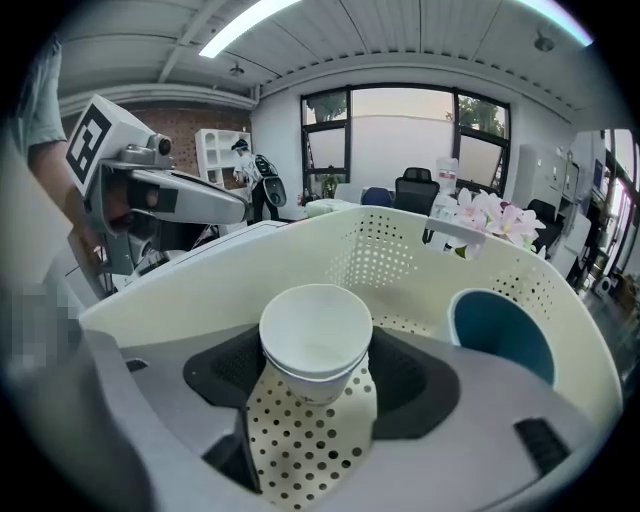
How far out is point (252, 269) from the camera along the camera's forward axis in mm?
107

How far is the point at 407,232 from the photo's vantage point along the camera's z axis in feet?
0.586

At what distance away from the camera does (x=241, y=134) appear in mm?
2189

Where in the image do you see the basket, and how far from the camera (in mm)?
[250,265], 105 mm

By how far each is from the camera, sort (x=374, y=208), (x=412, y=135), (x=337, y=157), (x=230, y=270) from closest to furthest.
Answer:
(x=230, y=270) < (x=374, y=208) < (x=412, y=135) < (x=337, y=157)

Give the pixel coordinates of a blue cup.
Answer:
(500, 335)

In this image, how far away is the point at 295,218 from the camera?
311.0 cm

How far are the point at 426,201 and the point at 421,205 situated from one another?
0.236 feet

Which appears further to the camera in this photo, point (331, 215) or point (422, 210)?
point (422, 210)

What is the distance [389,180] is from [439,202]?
38.26 inches

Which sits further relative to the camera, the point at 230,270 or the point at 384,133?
the point at 384,133

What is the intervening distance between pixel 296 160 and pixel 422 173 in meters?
2.140

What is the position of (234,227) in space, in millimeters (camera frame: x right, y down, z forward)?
(-1422, -445, 2314)

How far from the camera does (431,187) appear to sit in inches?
53.74

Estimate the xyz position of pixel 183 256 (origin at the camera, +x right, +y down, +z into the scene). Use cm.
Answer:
(-42.2, 0.7, 37.6)

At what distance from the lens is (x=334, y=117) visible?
82.99 inches

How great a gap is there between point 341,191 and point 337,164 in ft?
2.130

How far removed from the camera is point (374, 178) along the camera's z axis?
7.565 feet

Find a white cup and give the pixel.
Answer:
[315, 329]

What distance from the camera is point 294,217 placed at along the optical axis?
122.49 inches
